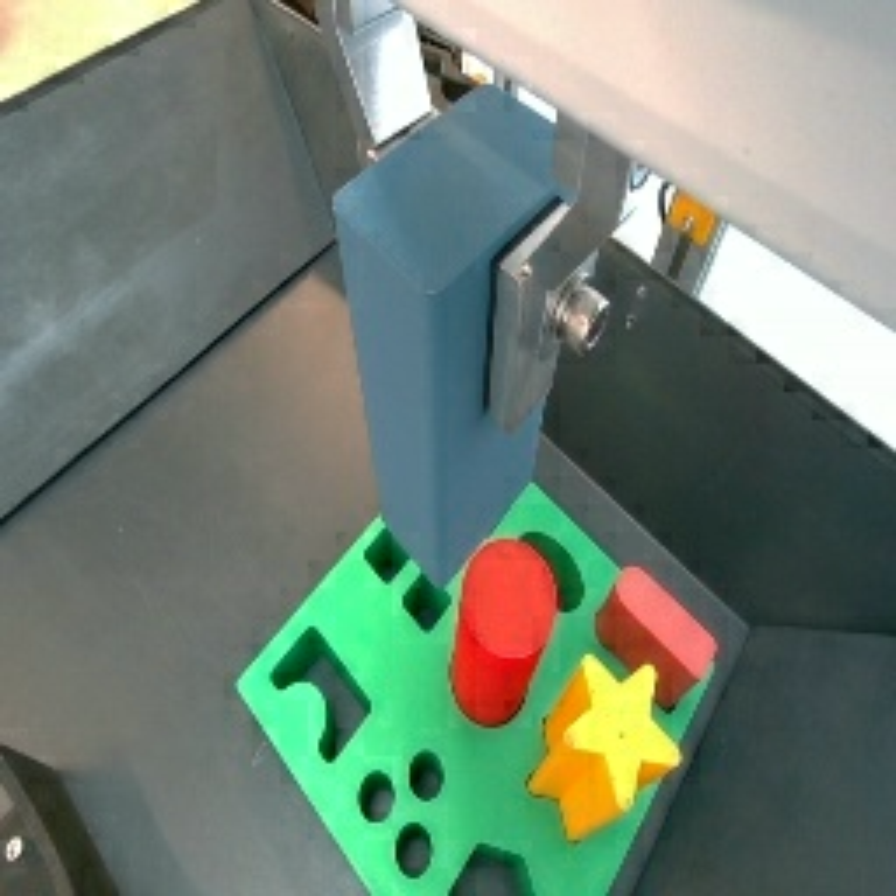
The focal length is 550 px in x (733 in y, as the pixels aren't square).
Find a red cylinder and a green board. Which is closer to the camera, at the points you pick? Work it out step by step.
Red cylinder: pixel (509, 600), depth: about 28.1 cm
Green board: pixel (376, 631), depth: about 37.4 cm
Depths: 28.1 < 37.4
Answer: red cylinder
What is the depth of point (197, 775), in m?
0.378
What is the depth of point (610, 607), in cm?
34.9
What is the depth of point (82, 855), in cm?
33.3
